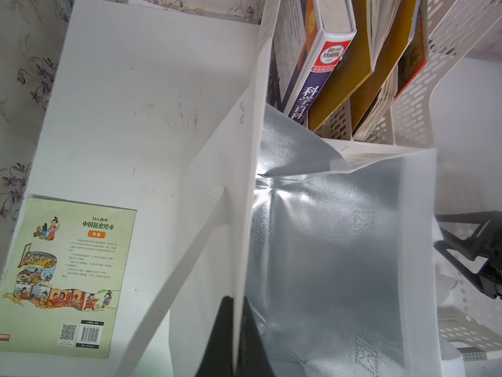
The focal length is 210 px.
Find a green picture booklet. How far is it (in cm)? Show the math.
Location: (57, 297)
Endpoints: (5, 271), (120, 292)
Span in pixels = sqrt((120 - 5)^2 + (292 - 271)^2) = 117 px
True span: about 19.5 cm
Depth = focal length * true span / span in pixels = 210 * 19.5 / 117 = 35.0 cm
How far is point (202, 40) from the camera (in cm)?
48.7
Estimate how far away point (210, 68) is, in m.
0.47
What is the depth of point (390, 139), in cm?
37.6
